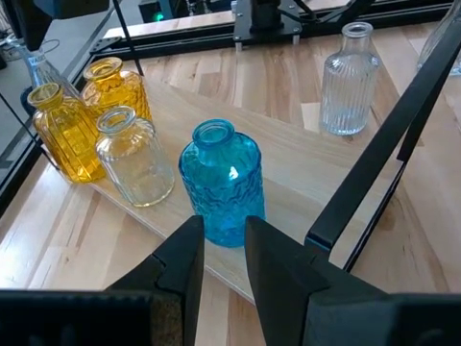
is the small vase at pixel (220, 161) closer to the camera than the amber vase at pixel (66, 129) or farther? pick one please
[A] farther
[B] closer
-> [B] closer
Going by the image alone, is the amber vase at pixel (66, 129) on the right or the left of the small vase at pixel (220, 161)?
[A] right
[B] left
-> [B] left
